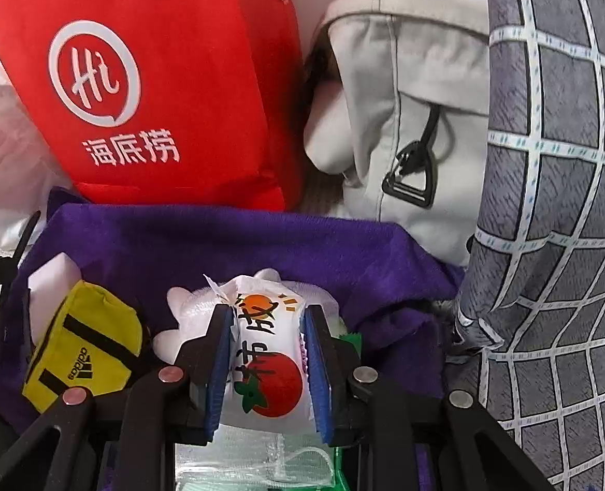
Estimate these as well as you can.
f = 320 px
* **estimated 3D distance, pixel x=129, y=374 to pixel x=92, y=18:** 0.225 meters
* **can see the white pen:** Nope
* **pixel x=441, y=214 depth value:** 0.184 meters
